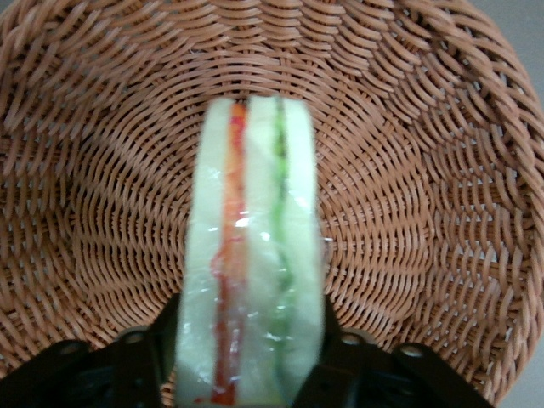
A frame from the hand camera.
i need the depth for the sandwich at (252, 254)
4.8 in
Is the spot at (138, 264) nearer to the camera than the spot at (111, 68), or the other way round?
the spot at (111, 68)
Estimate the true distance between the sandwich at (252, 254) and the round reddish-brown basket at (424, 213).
4.6 in
